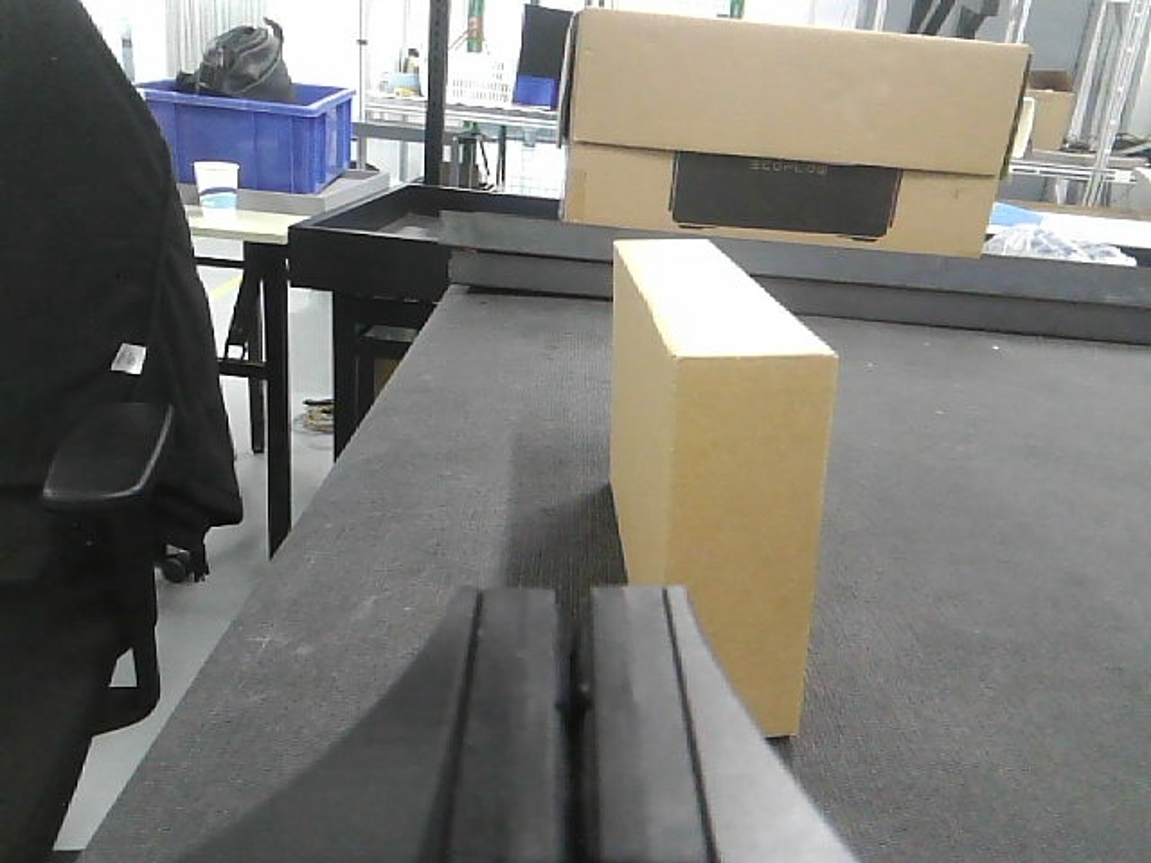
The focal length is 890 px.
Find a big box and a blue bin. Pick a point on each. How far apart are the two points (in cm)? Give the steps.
Big box: pixel (792, 117), depth ≈ 94.1 cm
Blue bin: pixel (254, 135), depth ≈ 160.7 cm
Offset in the image plane ≈ 80.5 cm
Depth offset = 160.7 - 94.1 = 66.6 cm
Total distance = sqrt(offset in the image plane^2 + depth offset^2) = sqrt(80.5^2 + 66.6^2) = 104.5 cm
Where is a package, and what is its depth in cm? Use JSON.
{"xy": [720, 468], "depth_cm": 29.5}
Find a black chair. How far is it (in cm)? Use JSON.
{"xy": [96, 419], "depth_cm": 86.5}
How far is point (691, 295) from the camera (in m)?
0.367
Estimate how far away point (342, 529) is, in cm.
47.6
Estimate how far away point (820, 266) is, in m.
0.966
